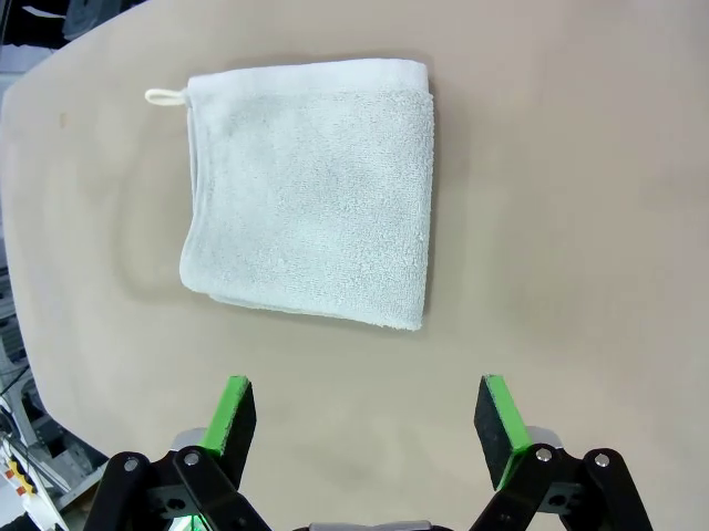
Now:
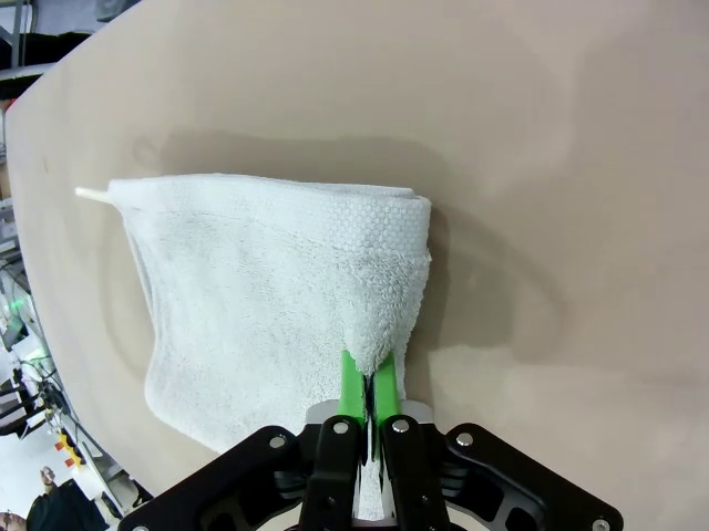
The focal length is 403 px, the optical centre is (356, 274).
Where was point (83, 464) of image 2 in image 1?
[35, 492]
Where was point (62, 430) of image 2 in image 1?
[12, 457]
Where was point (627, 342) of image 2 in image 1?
[553, 143]
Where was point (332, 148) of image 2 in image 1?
[363, 55]
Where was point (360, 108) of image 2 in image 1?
[382, 32]
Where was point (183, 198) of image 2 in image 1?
[256, 84]
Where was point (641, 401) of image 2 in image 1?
[574, 183]
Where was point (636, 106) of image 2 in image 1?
[533, 21]
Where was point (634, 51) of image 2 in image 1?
out of view
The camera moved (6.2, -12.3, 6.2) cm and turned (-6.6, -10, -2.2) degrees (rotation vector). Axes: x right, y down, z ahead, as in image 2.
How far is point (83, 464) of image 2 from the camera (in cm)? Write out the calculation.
Same point in image 1: (35, 492)
Lens distortion: too large to triangulate
Estimated depth: about 136.8 cm
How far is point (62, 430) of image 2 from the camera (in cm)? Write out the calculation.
Same point in image 1: (12, 457)
Lens distortion: too large to triangulate
Estimated depth: about 139.3 cm
